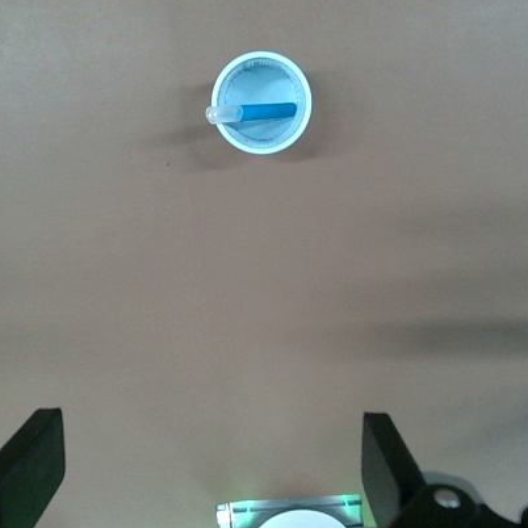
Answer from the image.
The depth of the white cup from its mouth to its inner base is 9.3 cm.
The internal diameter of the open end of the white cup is 8.1 cm.
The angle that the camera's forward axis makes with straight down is 17 deg.
